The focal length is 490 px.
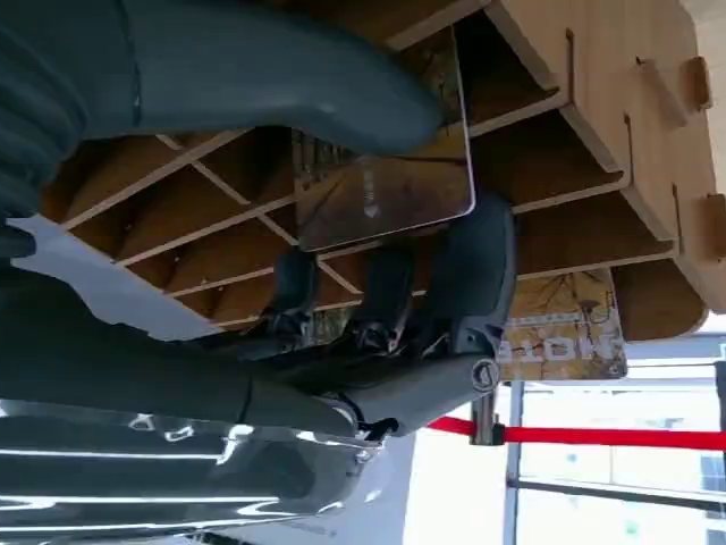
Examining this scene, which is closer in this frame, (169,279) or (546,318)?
(546,318)

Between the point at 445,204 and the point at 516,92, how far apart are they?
0.03m

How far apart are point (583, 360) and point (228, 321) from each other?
0.503 feet

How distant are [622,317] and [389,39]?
0.11 m

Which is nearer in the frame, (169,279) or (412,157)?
(412,157)

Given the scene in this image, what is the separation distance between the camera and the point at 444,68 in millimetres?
124

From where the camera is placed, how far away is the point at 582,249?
0.463 feet

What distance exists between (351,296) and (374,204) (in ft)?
0.20

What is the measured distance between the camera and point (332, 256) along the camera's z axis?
17.8 centimetres

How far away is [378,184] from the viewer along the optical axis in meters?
0.13

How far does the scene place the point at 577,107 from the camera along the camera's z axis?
4.25 inches

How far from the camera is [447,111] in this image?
0.399ft

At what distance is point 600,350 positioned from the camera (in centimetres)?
15.1

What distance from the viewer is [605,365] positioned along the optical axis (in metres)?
0.15

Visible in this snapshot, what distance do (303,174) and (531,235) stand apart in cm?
7.4

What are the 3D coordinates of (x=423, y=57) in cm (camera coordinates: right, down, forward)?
(1.6, -5.7, 12.9)

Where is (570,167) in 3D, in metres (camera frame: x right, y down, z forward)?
(0.056, -0.028, 0.128)

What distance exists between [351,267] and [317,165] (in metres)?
0.05

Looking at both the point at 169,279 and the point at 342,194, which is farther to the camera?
the point at 169,279

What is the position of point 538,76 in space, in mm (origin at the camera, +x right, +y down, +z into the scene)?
(39, -44, 106)

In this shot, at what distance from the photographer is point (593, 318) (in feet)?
0.50
